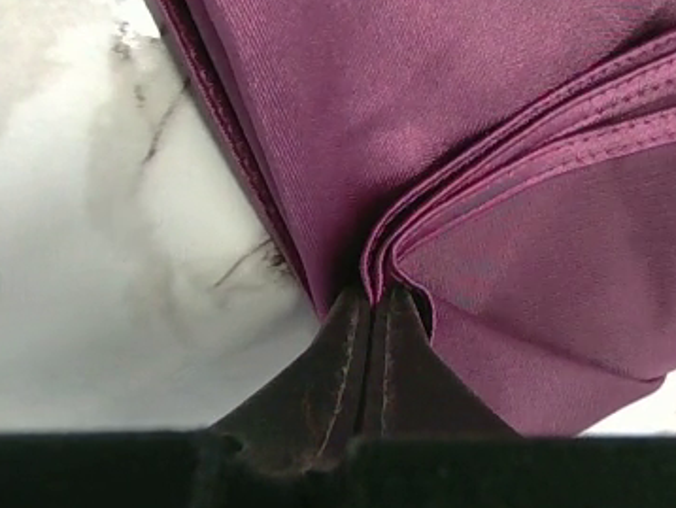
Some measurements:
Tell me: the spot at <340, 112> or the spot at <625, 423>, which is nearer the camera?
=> The spot at <340, 112>
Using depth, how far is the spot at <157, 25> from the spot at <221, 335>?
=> Roughly 5.9 cm
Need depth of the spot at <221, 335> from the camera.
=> Roughly 14.6 cm
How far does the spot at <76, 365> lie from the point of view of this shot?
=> Roughly 13.6 cm
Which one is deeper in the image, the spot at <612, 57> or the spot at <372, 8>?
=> The spot at <612, 57>
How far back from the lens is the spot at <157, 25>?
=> Roughly 12.1 cm
